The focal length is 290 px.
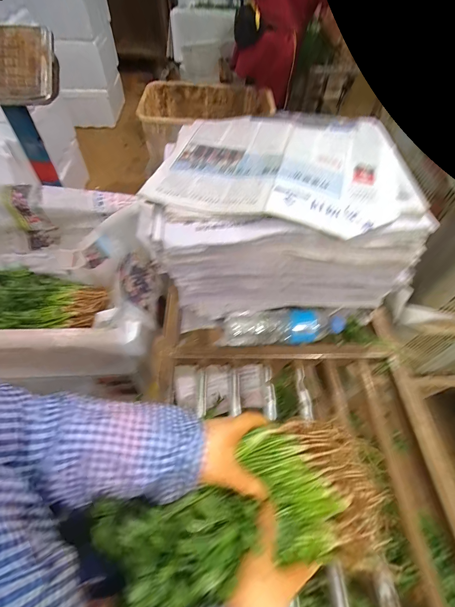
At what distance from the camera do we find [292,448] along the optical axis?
403 mm

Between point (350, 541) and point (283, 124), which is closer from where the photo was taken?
point (350, 541)

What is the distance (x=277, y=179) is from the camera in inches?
18.22

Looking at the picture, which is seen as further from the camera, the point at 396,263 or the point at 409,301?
the point at 409,301

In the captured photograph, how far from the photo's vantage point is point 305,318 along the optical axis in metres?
0.559

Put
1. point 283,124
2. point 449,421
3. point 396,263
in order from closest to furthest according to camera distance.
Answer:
1. point 396,263
2. point 283,124
3. point 449,421

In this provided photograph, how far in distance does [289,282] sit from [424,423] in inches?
12.29

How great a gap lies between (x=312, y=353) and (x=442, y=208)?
1.377 feet

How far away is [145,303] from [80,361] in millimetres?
177

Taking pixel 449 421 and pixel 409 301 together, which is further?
pixel 449 421

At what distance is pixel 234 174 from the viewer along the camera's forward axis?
0.491m

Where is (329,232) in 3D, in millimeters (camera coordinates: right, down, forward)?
(145, -100, 416)

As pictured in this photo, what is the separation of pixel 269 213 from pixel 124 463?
359 millimetres

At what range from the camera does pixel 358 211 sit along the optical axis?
1.449ft

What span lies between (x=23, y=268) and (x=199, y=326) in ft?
1.939

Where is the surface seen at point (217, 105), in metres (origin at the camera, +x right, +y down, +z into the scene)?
(-0.065, -1.258, 1.858)

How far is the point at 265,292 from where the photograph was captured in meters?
0.552

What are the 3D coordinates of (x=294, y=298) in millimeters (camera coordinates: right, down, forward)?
(131, -10, 576)

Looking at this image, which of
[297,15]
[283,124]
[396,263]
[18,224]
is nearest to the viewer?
[396,263]

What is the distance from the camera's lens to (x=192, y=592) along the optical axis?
28.6cm

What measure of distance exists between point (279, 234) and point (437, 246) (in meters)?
0.440

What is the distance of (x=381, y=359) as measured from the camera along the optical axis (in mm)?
561

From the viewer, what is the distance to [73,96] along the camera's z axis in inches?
86.31
